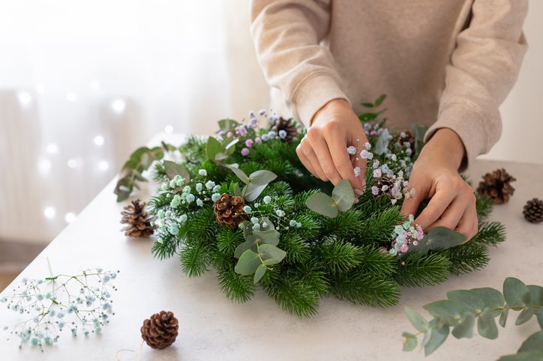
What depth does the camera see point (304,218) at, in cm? 104.7 centimeters.
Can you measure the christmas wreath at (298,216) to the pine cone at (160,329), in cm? 22.0 centimeters.
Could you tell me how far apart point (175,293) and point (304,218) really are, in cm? 17.9 centimeters.
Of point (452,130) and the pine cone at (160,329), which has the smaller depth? The pine cone at (160,329).
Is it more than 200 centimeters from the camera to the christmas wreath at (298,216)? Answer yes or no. No.
